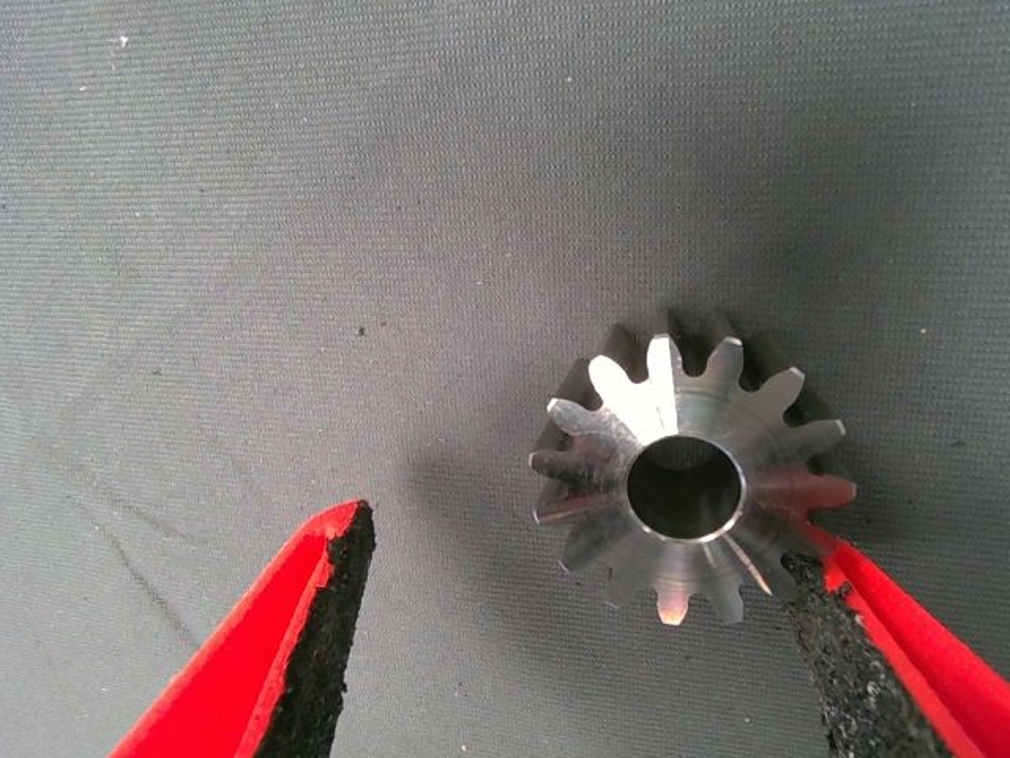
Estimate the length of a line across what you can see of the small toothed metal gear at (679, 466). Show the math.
Actual size ≈ 3.9 cm
Opposite edges: (565, 382), (795, 551)
Size in pixels = √((795 − 565)² + (551 − 382)²) = 285 px
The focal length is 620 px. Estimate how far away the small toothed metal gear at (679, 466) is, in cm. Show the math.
Depth = focal length × actual size / size in pixels = 620 × 3.9 / 285 = 8.5 cm
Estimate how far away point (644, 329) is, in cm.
9.8
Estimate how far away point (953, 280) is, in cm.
8.6
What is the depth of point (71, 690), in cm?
15.6
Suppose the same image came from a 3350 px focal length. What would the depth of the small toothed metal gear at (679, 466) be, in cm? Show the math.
Depth = focal length × actual size / size in pixels = 3350 × 3.9 / 285 = 45.8 cm
